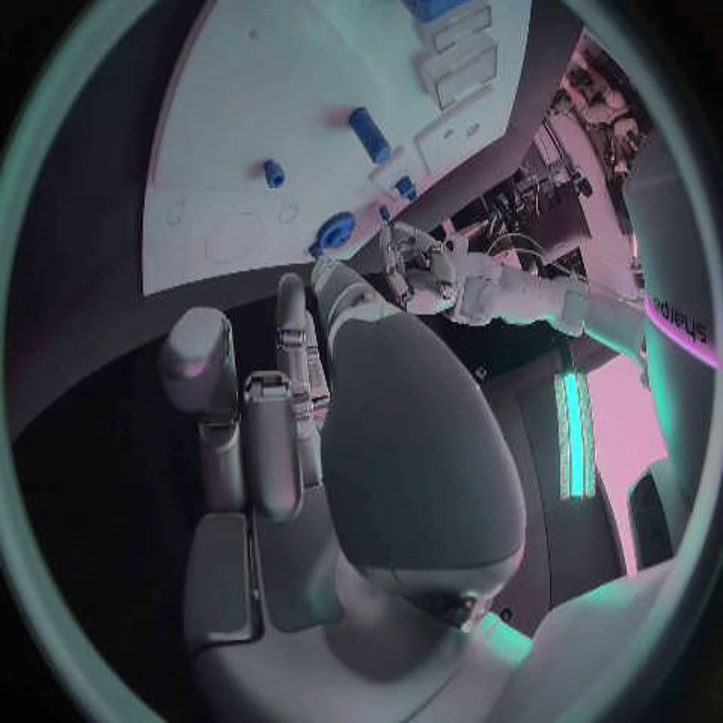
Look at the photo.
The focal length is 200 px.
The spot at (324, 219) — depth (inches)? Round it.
10 in.
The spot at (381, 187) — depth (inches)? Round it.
9 in.
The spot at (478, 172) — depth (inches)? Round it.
13 in.
